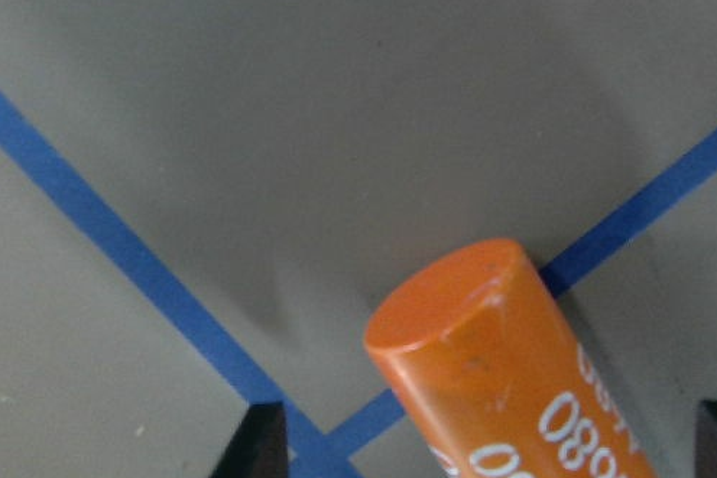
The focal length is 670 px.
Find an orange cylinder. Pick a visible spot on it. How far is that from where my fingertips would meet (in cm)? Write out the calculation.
Where the fingertips would meet: pixel (493, 410), depth ≈ 16.0 cm
Orange cylinder: pixel (471, 341), depth ≈ 14.4 cm
Forward = object depth − fingertip depth = 14.4 − 16.0 = -1.6 cm
Right of the fingertips ≈ -0.6 cm
Down from the fingertips ≈ -2.1 cm
Straight-line distance = √(forward² + right² + down²) = √((-1.6)² + (-0.6)² + (-2.1)²) = 2.7 cm
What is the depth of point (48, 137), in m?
0.171
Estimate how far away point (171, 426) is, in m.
0.188
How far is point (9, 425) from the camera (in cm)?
18.4
